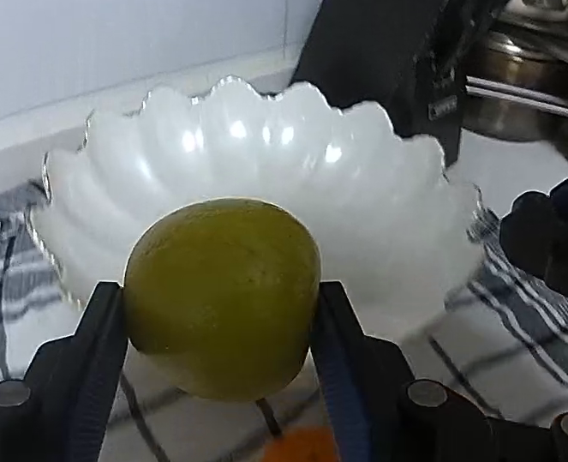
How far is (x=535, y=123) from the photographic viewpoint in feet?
1.724

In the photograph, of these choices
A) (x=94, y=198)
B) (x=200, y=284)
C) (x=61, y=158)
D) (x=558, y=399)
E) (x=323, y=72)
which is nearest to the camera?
(x=200, y=284)

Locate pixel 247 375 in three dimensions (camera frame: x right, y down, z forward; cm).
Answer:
(-0.7, 2.9, 10.2)

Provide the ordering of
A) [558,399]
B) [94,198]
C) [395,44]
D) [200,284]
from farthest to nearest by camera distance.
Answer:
[395,44], [94,198], [558,399], [200,284]

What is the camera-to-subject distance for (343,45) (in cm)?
43.4

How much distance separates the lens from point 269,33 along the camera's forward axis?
19.94 inches

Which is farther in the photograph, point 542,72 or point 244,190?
point 542,72

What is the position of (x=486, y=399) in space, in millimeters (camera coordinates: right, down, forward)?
(124, 105, 294)

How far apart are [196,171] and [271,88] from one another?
15.8 centimetres

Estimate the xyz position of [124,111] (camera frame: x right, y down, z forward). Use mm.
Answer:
(-138, -103, 434)

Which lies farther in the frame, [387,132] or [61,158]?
[387,132]

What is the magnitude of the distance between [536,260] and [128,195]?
30.4 cm

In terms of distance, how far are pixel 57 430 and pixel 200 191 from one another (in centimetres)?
35.0

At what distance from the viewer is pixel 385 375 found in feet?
0.278

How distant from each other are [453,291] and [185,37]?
0.324 m

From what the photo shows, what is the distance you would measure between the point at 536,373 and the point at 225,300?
0.946 feet

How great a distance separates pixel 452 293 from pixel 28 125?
0.341m

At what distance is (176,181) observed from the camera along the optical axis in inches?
15.96

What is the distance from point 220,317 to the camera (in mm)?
97

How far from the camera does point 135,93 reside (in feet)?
1.450

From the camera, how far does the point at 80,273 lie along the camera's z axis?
0.292m

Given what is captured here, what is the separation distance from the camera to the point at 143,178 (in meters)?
0.390

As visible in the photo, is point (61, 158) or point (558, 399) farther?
point (61, 158)
